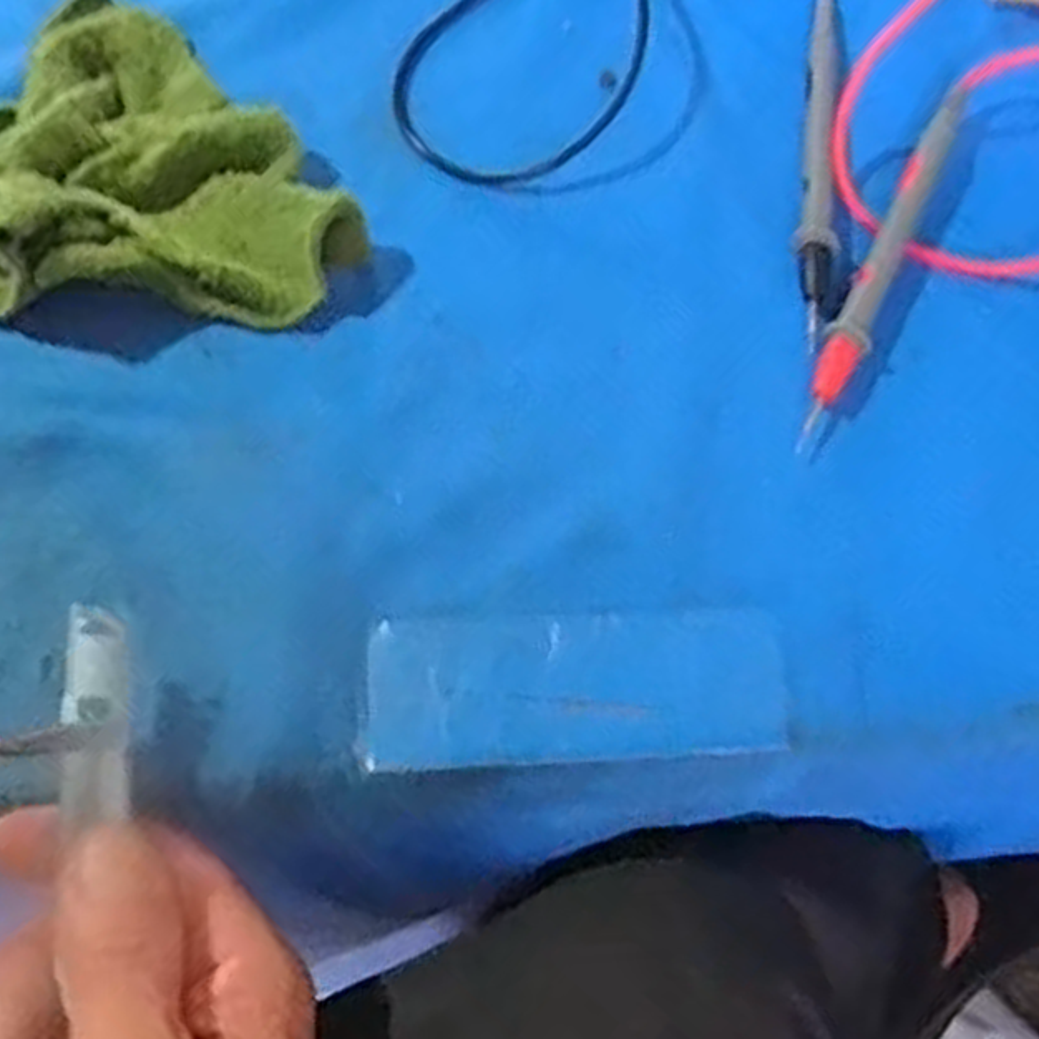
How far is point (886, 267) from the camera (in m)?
0.40
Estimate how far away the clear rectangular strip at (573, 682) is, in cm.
34.7
